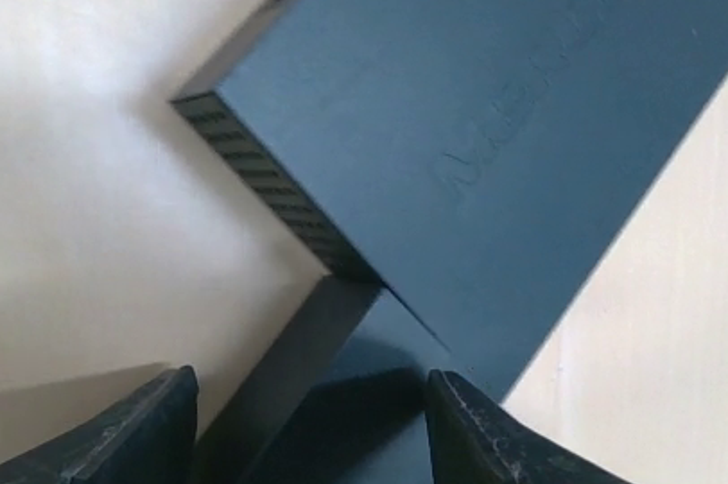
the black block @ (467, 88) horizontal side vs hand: Right.
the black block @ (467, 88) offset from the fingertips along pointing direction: 4.6 cm.
